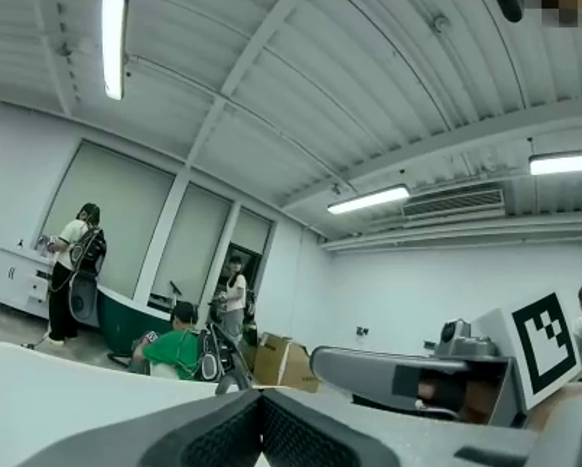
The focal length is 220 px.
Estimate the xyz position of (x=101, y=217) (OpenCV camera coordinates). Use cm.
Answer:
(-262.2, -36.0, 244.5)

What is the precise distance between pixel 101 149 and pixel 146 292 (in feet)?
7.500

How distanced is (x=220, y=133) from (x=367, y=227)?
2926 mm

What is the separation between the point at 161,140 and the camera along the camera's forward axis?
283.5 centimetres

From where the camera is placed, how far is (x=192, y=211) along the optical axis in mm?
3309

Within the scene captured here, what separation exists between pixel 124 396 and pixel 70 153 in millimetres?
3547

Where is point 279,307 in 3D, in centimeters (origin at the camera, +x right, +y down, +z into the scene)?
(-19.2, 133.9, 382.3)

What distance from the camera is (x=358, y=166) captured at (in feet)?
9.115

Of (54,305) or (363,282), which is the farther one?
(363,282)

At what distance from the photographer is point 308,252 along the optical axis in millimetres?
4437

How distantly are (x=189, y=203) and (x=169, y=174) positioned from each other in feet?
1.855

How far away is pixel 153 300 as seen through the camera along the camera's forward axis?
2.707 m

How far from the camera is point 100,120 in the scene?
2.309 meters

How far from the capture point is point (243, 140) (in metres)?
2.790

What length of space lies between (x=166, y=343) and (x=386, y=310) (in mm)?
3339

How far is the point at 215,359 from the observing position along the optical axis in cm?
105.5

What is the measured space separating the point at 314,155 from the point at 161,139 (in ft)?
7.190

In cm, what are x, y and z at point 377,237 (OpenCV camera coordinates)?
(144.3, 4.1, 363.0)

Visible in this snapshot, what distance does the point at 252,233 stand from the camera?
3.885m

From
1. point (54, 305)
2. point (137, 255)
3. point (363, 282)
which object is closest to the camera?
point (54, 305)

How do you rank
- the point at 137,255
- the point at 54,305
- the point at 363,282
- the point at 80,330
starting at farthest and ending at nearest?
the point at 363,282 > the point at 137,255 > the point at 80,330 > the point at 54,305

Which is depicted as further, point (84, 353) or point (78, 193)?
point (78, 193)

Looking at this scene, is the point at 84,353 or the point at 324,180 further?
the point at 324,180
